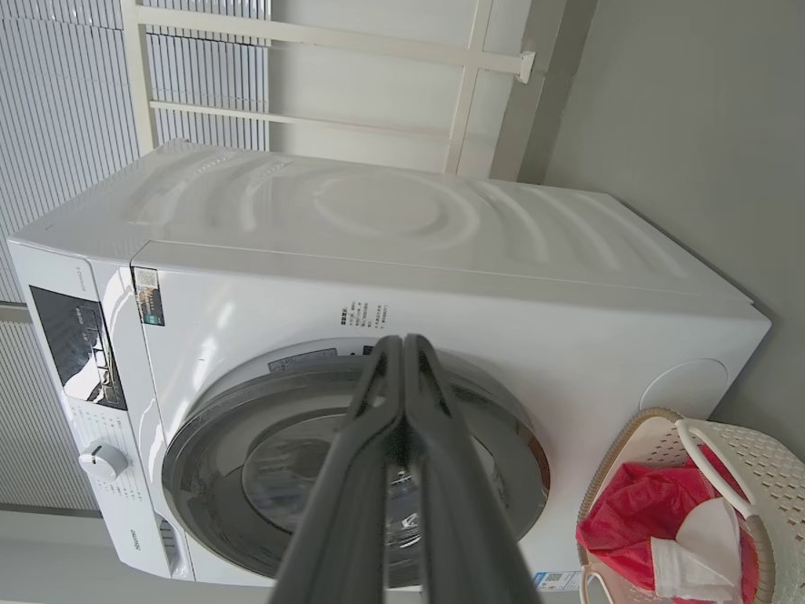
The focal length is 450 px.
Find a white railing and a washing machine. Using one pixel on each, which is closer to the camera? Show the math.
White railing: at (468, 56), depth ≈ 108.3 cm
Washing machine: at (222, 275), depth ≈ 43.7 cm
Comparison: 43.7 < 108.3
Closer: washing machine
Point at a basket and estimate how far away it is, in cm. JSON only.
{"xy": [800, 525], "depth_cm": 36.3}
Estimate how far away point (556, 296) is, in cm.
46.5
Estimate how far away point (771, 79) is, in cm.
51.7
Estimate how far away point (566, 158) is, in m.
1.039
